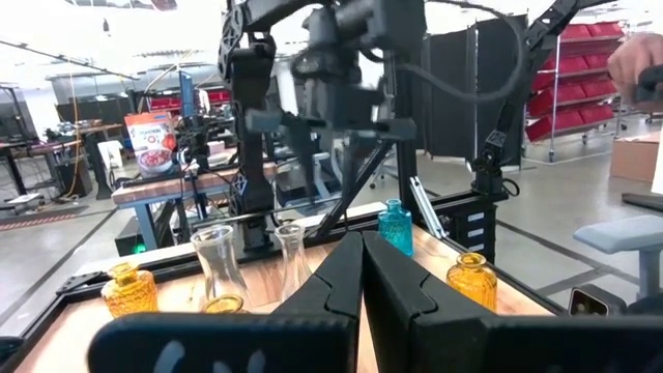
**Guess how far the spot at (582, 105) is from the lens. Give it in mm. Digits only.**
4679

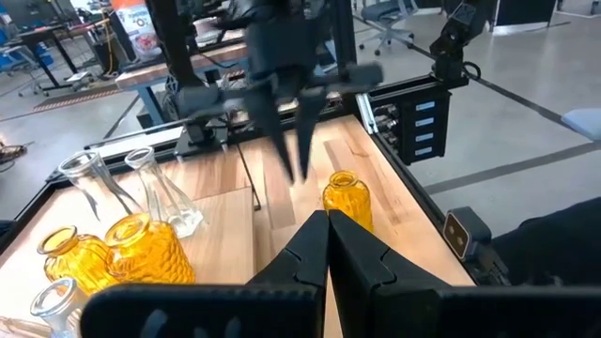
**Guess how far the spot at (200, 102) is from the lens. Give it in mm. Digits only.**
258

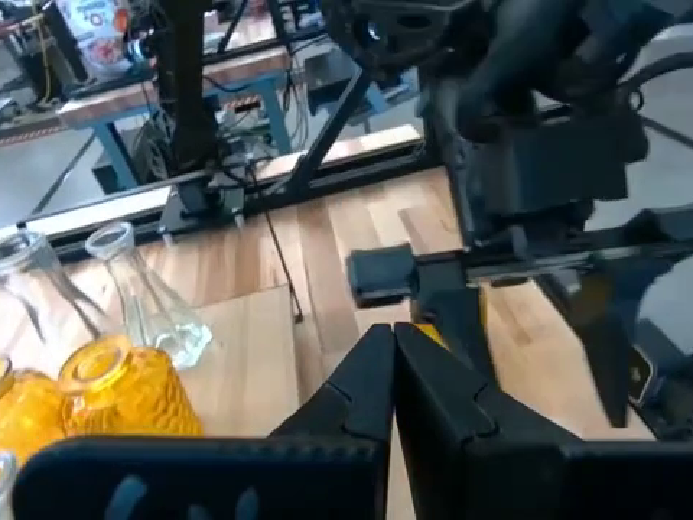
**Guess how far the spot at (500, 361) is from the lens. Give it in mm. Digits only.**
398

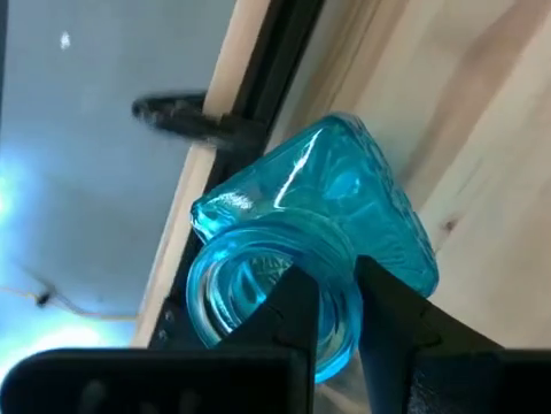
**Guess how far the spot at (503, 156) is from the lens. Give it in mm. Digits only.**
174

